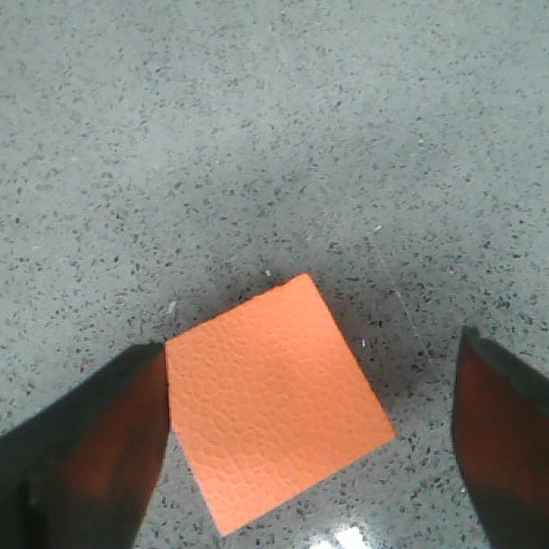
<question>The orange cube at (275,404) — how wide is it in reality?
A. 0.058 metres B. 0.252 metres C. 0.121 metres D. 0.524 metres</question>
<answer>A</answer>
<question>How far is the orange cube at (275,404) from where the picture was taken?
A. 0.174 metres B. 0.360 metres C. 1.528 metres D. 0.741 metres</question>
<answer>A</answer>
